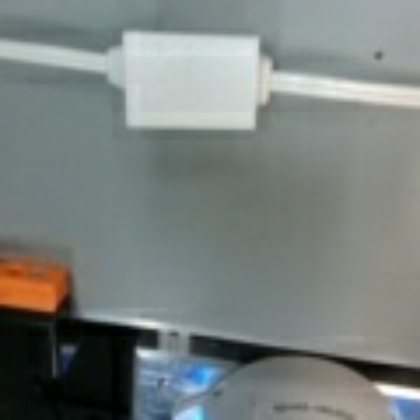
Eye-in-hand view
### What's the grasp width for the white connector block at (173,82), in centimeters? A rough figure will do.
3

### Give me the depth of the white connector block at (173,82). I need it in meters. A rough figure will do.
0.18

